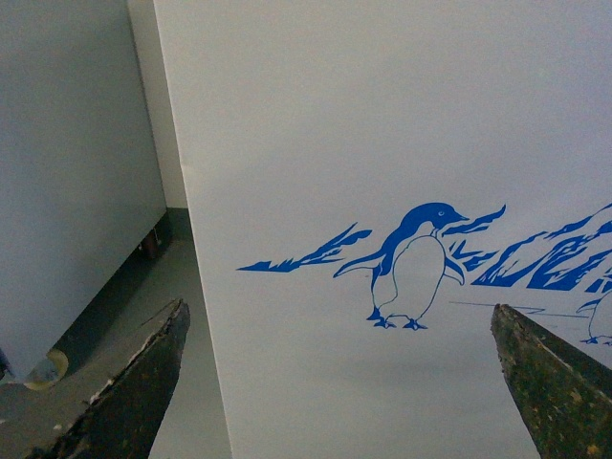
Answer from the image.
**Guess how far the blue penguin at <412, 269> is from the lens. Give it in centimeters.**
It's about 31.3 cm away.

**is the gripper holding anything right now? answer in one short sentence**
no, there's nothing between the gripper's fingers.

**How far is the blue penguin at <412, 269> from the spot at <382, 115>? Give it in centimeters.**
Roughly 12.9 cm.

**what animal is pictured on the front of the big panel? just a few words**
penguins, one partly cut off

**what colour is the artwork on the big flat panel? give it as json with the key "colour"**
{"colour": "blue"}

